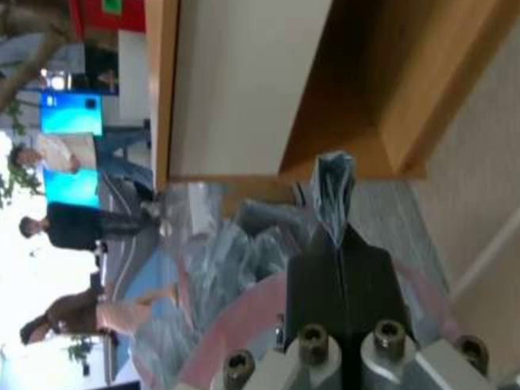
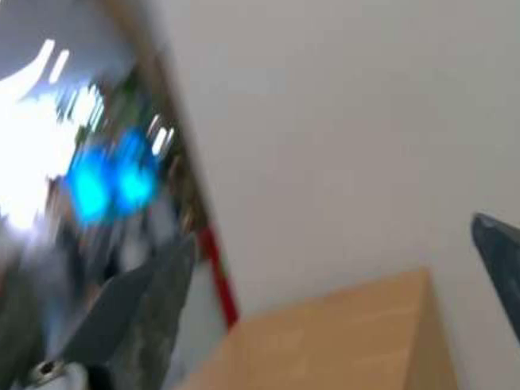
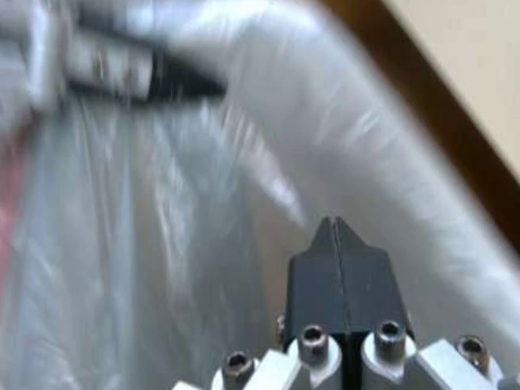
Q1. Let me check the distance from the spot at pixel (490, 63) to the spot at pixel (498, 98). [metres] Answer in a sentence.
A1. From the spot at pixel (490, 63) to the spot at pixel (498, 98) it is 0.02 m.

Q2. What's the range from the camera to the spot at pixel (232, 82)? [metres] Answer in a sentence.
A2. From where the picture was taken, the spot at pixel (232, 82) is about 0.18 m away.

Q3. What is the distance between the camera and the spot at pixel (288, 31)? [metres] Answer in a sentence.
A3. The depth at the spot at pixel (288, 31) is 0.17 m.

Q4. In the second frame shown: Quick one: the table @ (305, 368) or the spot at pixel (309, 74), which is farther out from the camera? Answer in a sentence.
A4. Depth comparison of the spot at pixel (309, 74) and the table @ (305, 368): the farther is the spot at pixel (309, 74).

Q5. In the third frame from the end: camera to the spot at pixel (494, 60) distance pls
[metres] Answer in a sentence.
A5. From the lens, the spot at pixel (494, 60) is about 0.50 m away.

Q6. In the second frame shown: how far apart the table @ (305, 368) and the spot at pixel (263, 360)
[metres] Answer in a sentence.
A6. As the crow flies, the table @ (305, 368) to the spot at pixel (263, 360) is 0.11 m.

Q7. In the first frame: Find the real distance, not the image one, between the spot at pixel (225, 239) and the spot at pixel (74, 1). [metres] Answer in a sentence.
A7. The distance from the spot at pixel (225, 239) to the spot at pixel (74, 1) is 0.51 m.

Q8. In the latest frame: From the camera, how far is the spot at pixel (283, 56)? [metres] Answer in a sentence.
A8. The spot at pixel (283, 56) has a depth from the camera of 0.18 m.

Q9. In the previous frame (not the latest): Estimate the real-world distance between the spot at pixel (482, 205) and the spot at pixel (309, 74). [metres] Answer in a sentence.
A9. The distance of the spot at pixel (482, 205) from the spot at pixel (309, 74) is about 0.34 m.

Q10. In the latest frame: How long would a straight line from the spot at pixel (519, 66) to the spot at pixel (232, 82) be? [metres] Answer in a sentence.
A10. The spot at pixel (519, 66) and the spot at pixel (232, 82) sit about 0.22 m from each other.

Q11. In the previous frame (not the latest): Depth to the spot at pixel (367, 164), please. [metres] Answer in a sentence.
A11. The estimated depth of the spot at pixel (367, 164) from the camera is 0.68 m.

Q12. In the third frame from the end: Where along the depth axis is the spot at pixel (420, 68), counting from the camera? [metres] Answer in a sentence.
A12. The distance between the camera and the spot at pixel (420, 68) comes out to 0.56 m.

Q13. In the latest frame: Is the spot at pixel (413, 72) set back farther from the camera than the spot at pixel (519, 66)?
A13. Yes

